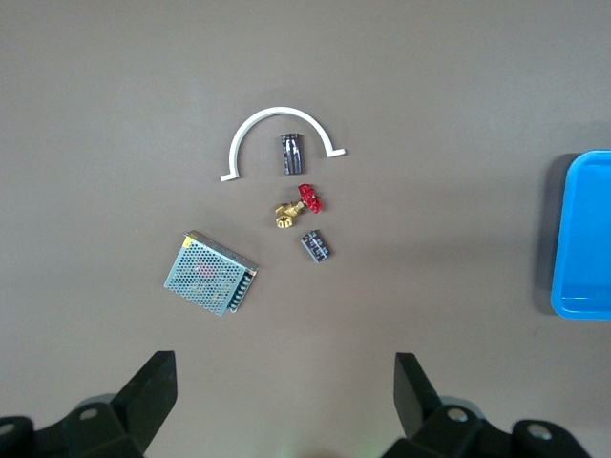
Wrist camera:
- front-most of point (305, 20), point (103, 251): point (305, 20)
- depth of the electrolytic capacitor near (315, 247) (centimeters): 60.1
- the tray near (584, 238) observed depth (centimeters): 58.4
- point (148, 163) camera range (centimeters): 61.4
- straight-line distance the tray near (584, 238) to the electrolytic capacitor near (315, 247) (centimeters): 42.9
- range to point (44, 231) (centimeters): 64.9
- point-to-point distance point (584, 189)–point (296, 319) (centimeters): 50.8
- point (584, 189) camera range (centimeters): 57.0
